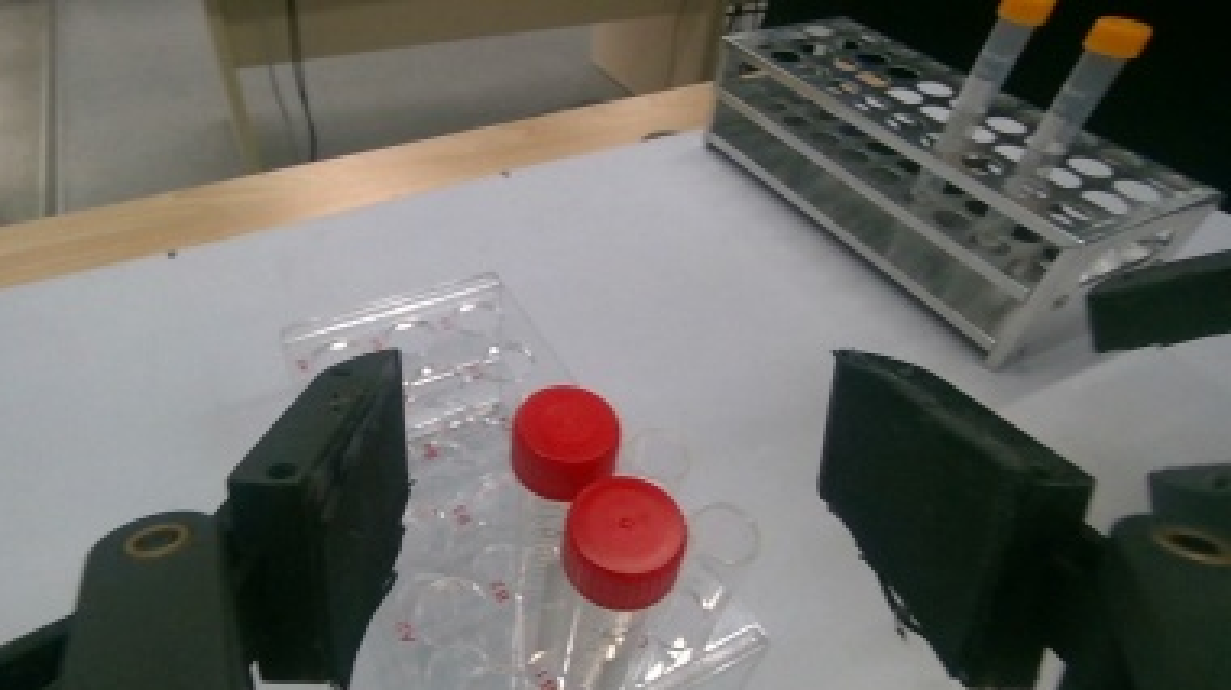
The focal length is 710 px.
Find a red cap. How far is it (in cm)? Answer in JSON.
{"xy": [626, 526], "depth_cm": 11.9}
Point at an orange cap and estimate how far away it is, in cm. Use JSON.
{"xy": [1119, 37], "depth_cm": 29.9}
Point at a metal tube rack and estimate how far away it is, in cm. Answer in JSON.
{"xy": [834, 98], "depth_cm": 37.5}
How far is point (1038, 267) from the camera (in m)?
0.305
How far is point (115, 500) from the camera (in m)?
0.265
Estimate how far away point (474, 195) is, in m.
0.426
